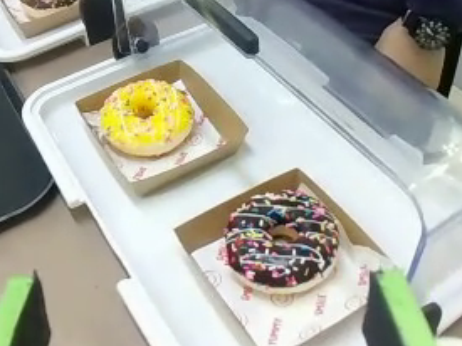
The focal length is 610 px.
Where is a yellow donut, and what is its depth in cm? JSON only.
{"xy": [145, 118], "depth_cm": 59.2}
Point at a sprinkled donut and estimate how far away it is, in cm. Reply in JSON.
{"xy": [284, 232], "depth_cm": 46.1}
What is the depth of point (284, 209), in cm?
47.8
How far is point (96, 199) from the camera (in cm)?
55.5
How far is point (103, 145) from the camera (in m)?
0.590
